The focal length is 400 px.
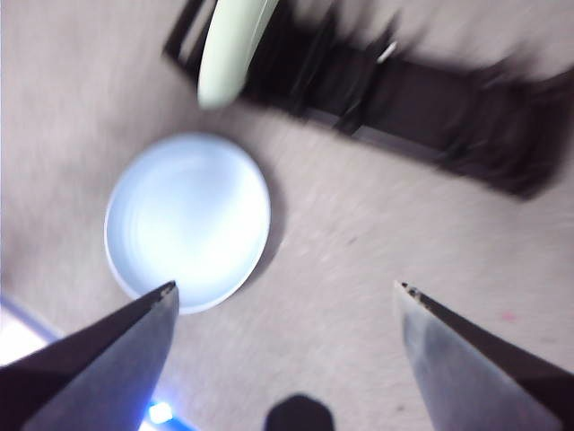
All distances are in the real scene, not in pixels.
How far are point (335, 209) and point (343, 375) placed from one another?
0.554ft

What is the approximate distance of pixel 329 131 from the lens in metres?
0.454

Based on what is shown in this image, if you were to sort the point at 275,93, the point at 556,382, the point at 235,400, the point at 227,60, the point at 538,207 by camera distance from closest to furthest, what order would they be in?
1. the point at 556,382
2. the point at 227,60
3. the point at 538,207
4. the point at 235,400
5. the point at 275,93

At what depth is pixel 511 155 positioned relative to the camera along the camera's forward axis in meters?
0.383

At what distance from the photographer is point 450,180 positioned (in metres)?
0.414

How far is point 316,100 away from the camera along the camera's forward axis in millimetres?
452

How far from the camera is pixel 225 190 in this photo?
471mm

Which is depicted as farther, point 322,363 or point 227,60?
point 322,363

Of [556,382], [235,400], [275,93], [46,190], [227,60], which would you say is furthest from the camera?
[46,190]

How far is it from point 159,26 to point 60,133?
7.65 inches

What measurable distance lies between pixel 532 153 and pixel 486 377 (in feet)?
1.123

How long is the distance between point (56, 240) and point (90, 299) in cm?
9.3

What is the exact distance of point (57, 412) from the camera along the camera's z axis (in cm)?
7.1

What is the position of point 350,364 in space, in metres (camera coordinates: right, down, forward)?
(0.056, 0.149, 0.403)

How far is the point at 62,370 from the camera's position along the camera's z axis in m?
0.076

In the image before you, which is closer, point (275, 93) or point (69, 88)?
point (275, 93)

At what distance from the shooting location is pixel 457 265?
0.397 m

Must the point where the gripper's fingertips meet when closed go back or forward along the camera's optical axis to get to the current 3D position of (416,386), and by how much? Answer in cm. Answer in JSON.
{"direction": "forward", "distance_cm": 26.2}

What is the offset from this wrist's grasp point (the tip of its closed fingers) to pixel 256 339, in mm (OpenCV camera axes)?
(-40, 104, 306)

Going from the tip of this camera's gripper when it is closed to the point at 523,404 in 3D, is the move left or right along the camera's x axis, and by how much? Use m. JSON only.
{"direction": "right", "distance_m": 0.041}

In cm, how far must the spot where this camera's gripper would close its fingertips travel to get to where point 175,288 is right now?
4.0

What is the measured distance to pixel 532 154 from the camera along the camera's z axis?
36.6 cm

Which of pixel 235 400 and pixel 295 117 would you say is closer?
pixel 235 400

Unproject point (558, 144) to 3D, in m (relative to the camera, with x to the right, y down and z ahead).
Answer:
(0.227, -0.060, 0.349)

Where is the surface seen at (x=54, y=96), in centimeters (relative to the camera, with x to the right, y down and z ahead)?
(-33.0, -16.2, 55.8)

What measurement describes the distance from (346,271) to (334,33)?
0.856 feet

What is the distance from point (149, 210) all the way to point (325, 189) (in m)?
0.211
